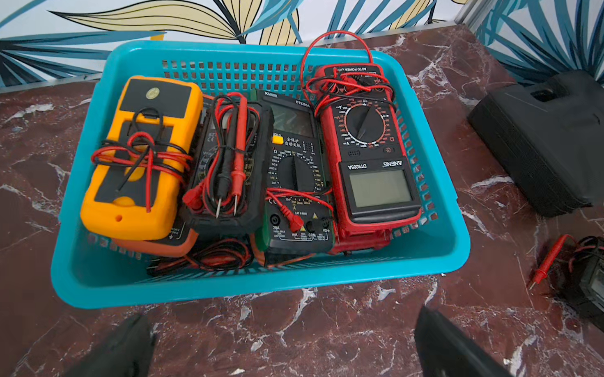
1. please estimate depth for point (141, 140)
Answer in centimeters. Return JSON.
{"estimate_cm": 22}
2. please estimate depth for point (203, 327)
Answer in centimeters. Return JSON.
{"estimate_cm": 29}
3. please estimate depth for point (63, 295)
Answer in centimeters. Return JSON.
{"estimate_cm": 19}
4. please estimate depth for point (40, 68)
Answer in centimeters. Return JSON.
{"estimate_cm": 37}
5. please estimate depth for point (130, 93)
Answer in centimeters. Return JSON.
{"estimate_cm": 23}
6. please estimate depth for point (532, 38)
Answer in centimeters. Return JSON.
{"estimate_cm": 57}
